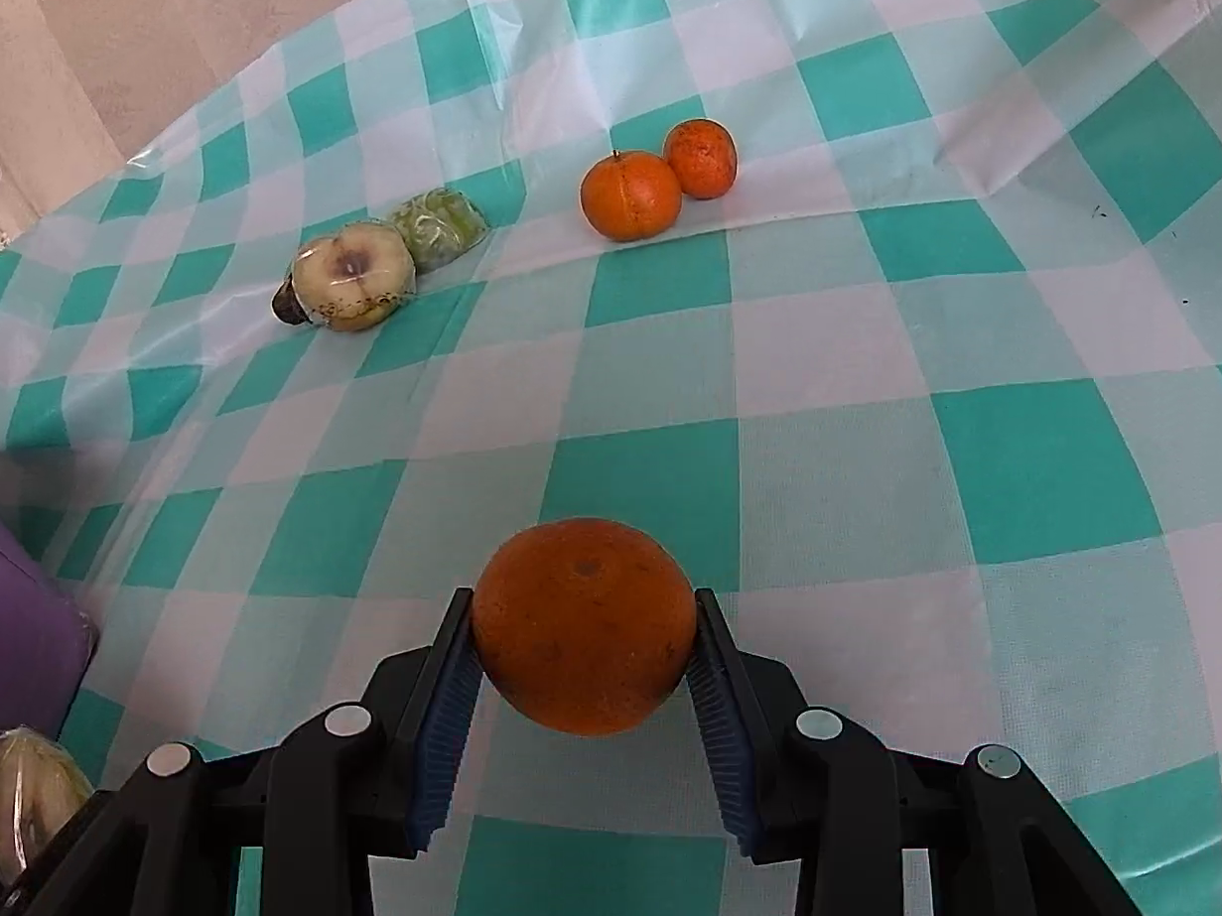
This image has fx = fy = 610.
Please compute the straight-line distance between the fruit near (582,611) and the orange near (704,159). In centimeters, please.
My estimate is 22.5 centimeters.
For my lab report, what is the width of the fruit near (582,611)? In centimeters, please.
Best guess: 4.0 centimeters.
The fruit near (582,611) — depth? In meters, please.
0.099 meters from the camera.
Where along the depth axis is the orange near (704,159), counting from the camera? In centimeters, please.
About 24.8 centimeters from the camera.
